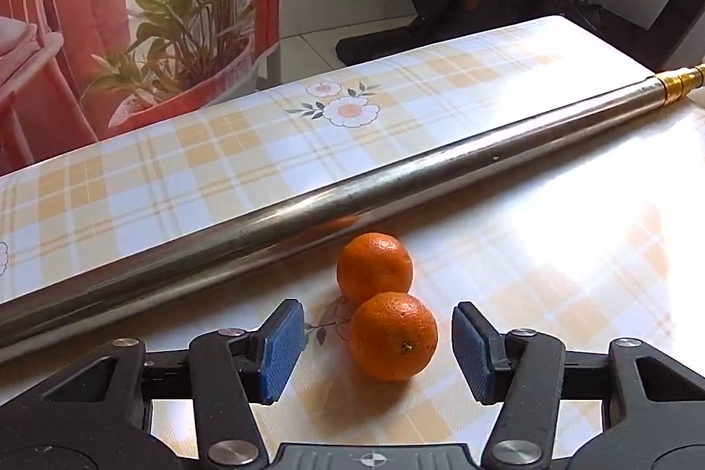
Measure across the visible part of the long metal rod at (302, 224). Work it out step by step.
Actual span: about 2.5 cm
Edge pixels: (292, 198), (310, 246)
Apparent span = sqrt((310 - 292)^2 + (246 - 198)^2) = 51 px
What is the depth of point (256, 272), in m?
0.235
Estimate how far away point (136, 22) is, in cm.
60.2
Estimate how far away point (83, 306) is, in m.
0.185
